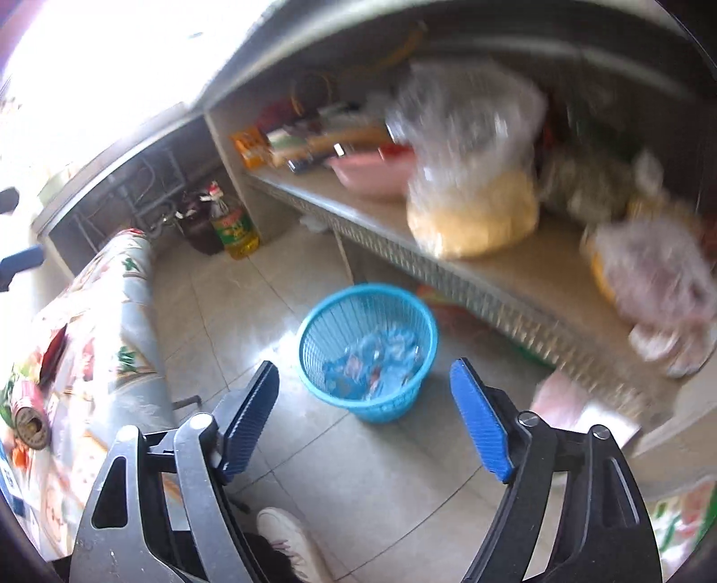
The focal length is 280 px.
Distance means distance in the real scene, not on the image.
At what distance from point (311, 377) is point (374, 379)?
159 mm

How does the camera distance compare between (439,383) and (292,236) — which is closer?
(439,383)

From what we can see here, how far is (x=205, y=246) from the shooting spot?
44.50 inches

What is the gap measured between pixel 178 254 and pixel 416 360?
4.949 ft

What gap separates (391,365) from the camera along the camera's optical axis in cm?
54.6

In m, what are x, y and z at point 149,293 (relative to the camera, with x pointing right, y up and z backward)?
(-0.377, 0.005, -0.369)

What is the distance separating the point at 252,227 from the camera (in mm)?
1093

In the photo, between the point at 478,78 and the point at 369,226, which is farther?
the point at 369,226

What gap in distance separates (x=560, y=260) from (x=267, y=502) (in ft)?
2.27

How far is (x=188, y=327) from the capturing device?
2.887 feet

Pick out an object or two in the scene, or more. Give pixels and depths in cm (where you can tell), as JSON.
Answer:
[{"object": "floral-clothed table", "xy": [112, 323]}, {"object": "low shelf", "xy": [453, 272], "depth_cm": 33.2}]

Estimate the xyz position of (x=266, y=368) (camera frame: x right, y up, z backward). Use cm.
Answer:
(-3.8, -2.8, -9.8)

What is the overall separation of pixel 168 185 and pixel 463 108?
58.77 inches

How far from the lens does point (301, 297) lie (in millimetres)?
871

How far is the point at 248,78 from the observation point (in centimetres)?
36.6

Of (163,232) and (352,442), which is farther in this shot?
(163,232)

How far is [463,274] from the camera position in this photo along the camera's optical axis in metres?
0.32

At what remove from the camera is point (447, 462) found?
1.498ft
